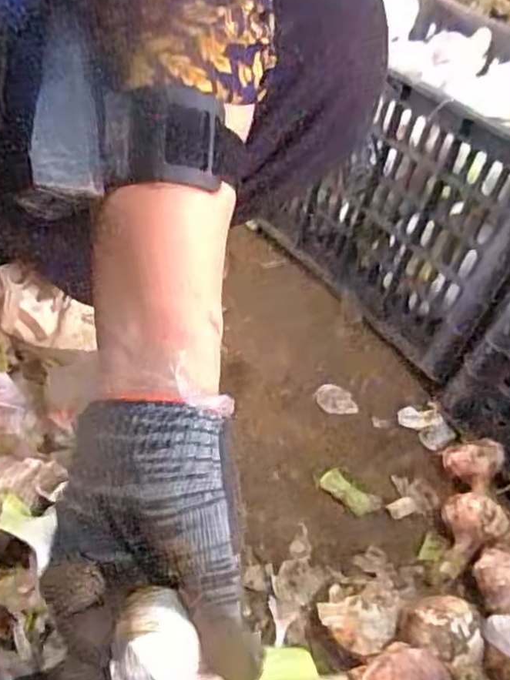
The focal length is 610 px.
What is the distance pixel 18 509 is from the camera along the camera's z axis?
0.39 meters

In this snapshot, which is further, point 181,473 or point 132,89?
point 132,89

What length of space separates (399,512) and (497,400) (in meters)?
0.14

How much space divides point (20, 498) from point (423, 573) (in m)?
0.32

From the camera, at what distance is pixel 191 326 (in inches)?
10.24

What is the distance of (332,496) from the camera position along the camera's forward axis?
0.51 m

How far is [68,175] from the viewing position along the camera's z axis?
0.788ft

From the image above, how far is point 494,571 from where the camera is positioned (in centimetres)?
47.5

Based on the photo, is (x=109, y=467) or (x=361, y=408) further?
(x=361, y=408)

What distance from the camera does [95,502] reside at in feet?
0.82

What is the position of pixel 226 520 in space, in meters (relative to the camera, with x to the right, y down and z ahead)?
(-0.012, 0.072, 0.232)

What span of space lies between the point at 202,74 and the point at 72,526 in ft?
0.64

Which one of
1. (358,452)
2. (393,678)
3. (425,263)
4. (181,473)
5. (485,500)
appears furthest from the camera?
(425,263)

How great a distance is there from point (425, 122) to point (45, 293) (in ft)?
1.21

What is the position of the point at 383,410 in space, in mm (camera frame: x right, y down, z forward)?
(122, 72, 604)

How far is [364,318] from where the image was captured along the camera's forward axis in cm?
67.6

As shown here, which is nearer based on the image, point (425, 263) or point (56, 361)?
point (56, 361)

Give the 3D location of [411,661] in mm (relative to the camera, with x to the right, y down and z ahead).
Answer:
(94, 194, 350)

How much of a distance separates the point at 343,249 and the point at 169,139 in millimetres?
464

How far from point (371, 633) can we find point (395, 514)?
0.14 metres

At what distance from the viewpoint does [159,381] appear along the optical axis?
0.25 meters

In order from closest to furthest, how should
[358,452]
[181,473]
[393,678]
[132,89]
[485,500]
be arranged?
[181,473] < [132,89] < [393,678] < [485,500] < [358,452]

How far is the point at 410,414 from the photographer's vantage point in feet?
1.99
